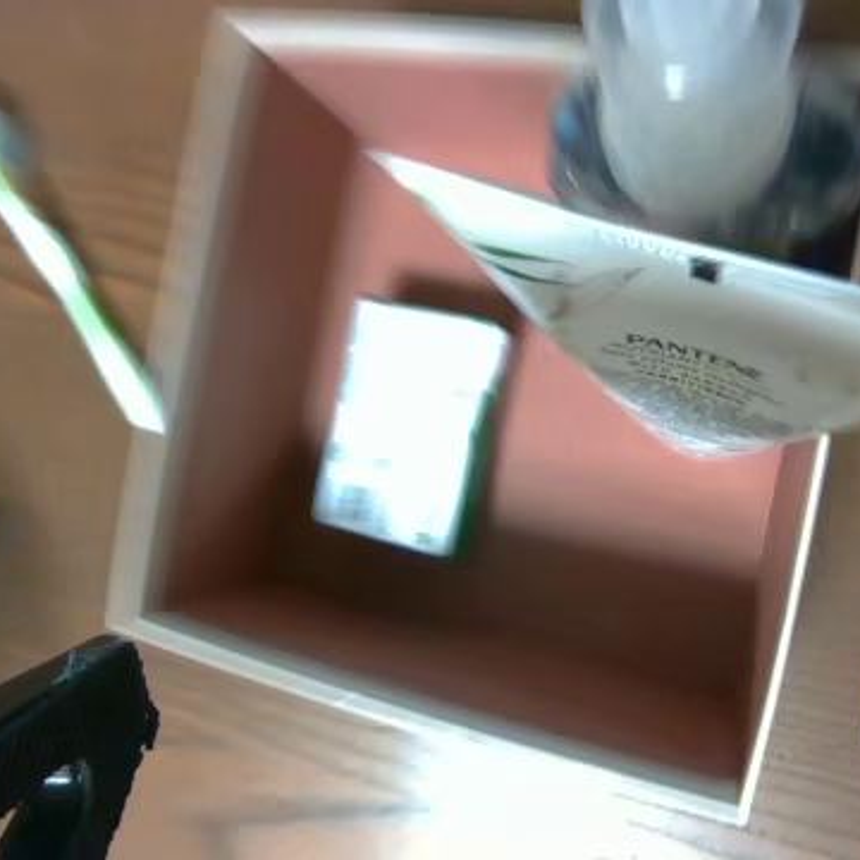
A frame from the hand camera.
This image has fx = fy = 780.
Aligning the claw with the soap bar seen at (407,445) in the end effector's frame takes 3.5 cm left and 5.3 cm down.
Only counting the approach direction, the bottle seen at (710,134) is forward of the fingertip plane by 8.2 cm.
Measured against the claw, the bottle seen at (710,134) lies right.
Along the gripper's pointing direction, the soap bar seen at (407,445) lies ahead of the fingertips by 18.3 cm.
